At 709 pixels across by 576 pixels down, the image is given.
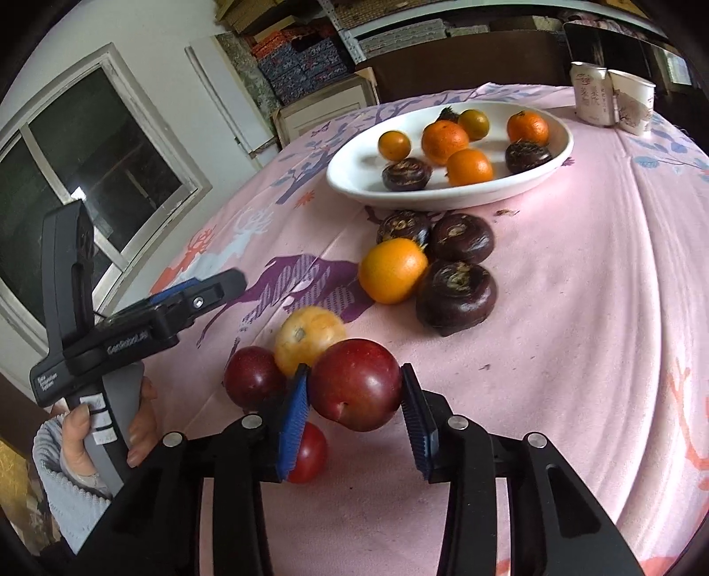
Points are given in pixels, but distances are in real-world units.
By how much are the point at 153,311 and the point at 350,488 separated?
0.12 metres

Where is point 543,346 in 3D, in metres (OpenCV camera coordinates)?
(0.092, 0.022, 0.110)

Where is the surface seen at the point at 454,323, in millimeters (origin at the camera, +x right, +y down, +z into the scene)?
(48, 10, 126)

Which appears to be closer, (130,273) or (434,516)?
(434,516)

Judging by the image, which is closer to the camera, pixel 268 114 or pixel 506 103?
pixel 506 103

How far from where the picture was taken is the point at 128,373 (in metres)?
0.13

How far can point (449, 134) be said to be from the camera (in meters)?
0.20

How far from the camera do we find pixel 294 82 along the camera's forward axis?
113.6 centimetres

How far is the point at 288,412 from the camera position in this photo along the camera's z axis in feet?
0.27

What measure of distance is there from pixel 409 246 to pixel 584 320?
0.354ft

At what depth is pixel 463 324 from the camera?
0.12 metres

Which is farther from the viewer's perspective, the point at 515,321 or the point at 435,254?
the point at 435,254

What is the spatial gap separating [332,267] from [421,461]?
169 millimetres

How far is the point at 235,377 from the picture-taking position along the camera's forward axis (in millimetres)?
142

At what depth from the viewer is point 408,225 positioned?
0.17 m

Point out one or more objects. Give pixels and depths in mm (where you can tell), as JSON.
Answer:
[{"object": "paper cup", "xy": [633, 103]}, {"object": "white oval plate", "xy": [354, 177], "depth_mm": 268}, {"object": "yellow fruit", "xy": [309, 336], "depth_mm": 140}, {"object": "can", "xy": [594, 95]}, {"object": "large red plum", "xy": [354, 390], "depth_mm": 97}, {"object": "small red plum", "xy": [312, 451], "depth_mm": 106}]

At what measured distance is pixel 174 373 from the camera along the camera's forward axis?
22.2 cm

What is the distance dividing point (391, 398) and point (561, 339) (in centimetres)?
9.0
